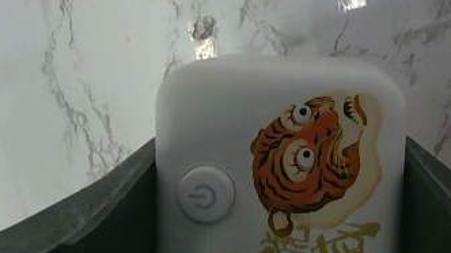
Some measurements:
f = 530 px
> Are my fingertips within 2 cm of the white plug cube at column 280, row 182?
nope
